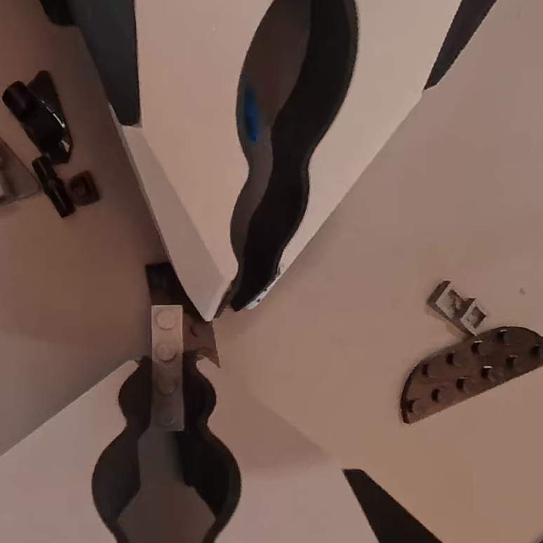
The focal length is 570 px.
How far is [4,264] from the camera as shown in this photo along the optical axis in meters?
0.155

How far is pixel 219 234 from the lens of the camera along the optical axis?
5.07 inches

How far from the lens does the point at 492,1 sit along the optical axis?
128mm

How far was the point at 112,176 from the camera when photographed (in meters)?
0.167

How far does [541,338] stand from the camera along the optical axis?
0.183m

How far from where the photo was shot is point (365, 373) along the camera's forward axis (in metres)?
0.173

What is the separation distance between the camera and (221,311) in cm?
15.5

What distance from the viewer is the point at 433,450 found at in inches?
6.81
